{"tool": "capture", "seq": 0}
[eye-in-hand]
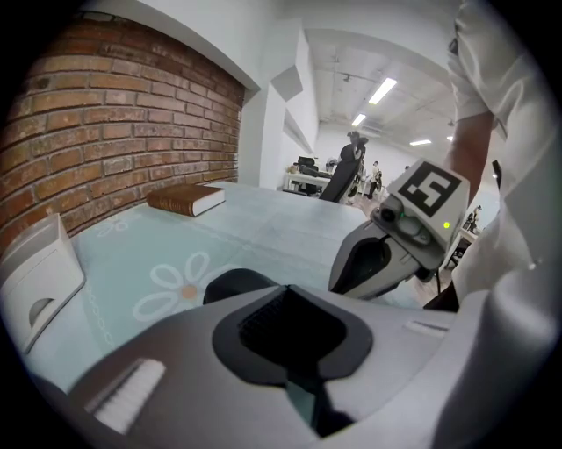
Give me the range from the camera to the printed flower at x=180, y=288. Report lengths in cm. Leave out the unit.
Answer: 14.2
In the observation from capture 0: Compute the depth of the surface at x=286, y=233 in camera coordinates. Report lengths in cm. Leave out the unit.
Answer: 31.2
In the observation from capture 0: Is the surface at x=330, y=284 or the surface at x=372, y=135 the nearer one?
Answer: surface at x=330, y=284
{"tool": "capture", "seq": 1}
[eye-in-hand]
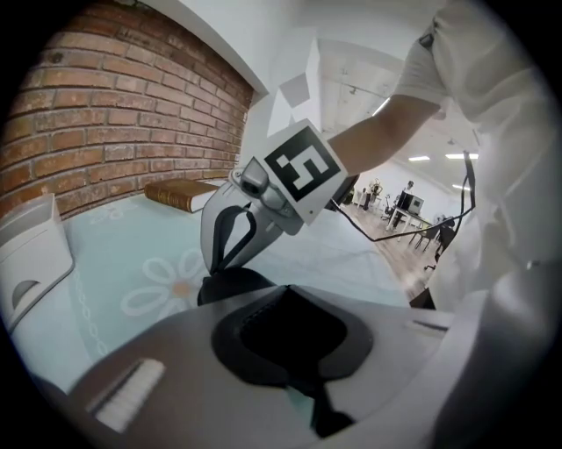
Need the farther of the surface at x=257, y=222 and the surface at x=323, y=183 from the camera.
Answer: surface at x=257, y=222
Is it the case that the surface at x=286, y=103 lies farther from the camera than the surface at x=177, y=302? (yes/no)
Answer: yes
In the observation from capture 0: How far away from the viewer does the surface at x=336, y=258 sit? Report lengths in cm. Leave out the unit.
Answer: 16.9
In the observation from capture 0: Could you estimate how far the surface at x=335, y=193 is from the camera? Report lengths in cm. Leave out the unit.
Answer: 77.9
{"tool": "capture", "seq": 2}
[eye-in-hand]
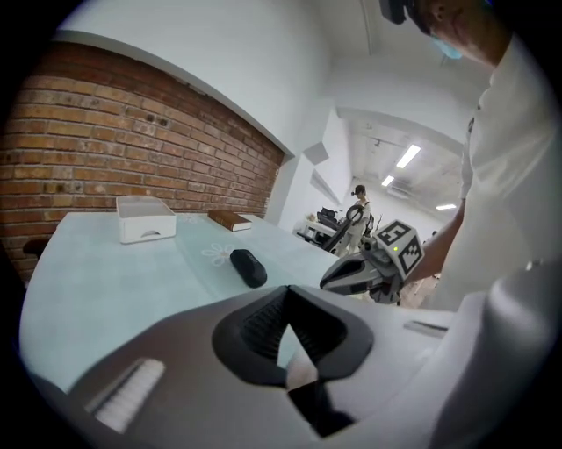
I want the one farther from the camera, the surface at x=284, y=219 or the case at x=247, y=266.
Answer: surface at x=284, y=219
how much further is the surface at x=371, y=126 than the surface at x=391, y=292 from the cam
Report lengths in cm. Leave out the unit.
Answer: 198.7
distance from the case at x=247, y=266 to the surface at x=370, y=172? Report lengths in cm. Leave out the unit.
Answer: 613.7
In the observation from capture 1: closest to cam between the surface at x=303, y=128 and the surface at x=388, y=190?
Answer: surface at x=303, y=128
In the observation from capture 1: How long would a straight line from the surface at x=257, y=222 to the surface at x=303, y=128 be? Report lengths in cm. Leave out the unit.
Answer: 10.4
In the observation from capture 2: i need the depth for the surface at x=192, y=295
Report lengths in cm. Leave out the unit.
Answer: 23.9
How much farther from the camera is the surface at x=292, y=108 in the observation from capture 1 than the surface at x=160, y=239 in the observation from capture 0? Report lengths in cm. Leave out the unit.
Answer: 81.5
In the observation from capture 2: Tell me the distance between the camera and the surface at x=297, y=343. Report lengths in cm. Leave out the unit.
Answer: 21.7
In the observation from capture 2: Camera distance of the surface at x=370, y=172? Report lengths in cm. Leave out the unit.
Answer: 470.6
